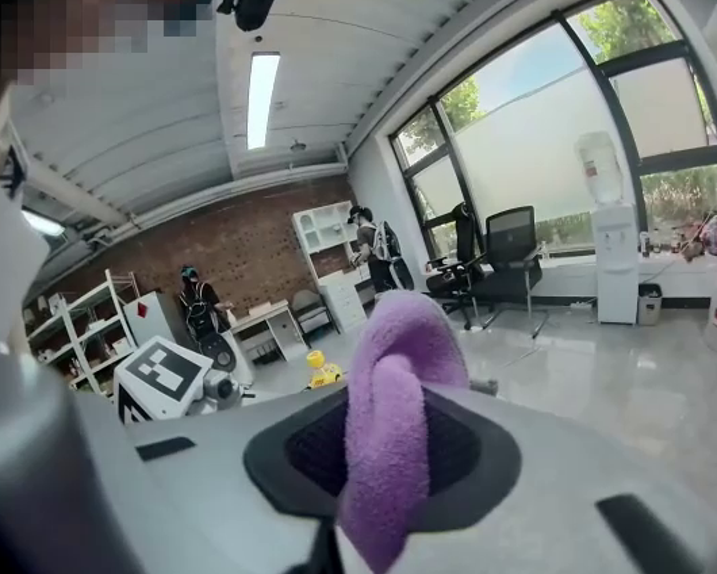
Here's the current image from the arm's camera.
* **distance from the surface at (199, 229) to the cloth at (391, 435) (meters):** 3.81
* **the cloth at (391, 435) distance from lens (meters):** 0.08
* **farther object (the surface at (199, 229) | the surface at (489, 356)):** surface at (199, 229)
* **the surface at (259, 272) vs the surface at (338, 190) nearer camera:** surface at (259, 272)
* **the surface at (294, 240) z-depth (meters):** 3.37
* **depth reading for the surface at (410, 224) (meters):** 2.95
* **the surface at (202, 205) z distance from camera (meters):** 2.61
